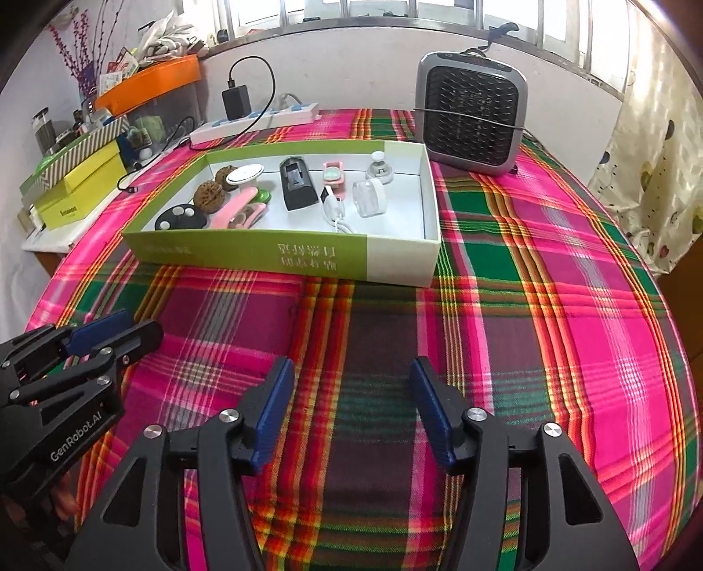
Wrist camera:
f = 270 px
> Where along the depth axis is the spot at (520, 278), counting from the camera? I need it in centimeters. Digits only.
15.7
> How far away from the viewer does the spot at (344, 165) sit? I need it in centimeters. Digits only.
24.3
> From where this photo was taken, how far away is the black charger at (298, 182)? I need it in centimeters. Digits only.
20.2
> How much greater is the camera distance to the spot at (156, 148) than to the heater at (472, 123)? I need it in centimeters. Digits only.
22.4
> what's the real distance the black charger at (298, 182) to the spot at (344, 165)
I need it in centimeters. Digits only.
6.5
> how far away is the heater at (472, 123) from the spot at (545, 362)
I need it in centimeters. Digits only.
22.5
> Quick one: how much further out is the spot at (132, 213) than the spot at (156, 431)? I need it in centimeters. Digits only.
19.7
